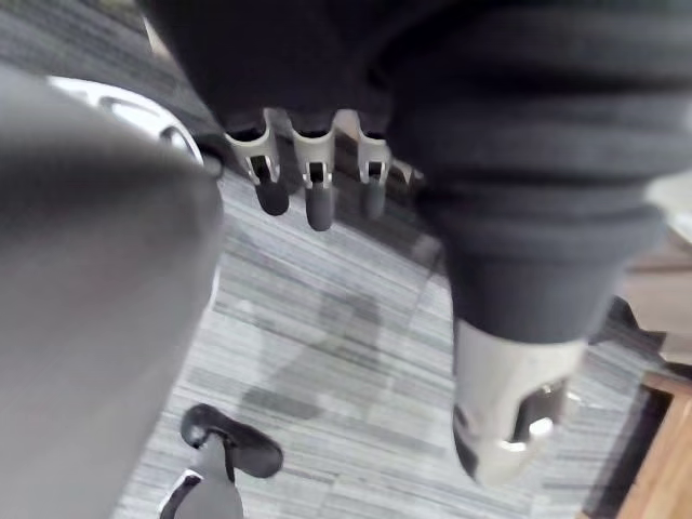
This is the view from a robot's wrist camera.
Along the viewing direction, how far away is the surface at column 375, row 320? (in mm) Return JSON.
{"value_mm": 619}

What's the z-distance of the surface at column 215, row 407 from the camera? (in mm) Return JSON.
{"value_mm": 555}

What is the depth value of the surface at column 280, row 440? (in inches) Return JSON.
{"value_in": 23.1}

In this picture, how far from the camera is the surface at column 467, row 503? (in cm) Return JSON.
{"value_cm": 68.7}

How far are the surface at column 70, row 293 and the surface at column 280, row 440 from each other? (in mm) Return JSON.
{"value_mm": 573}

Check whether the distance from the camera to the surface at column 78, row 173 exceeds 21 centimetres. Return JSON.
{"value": false}

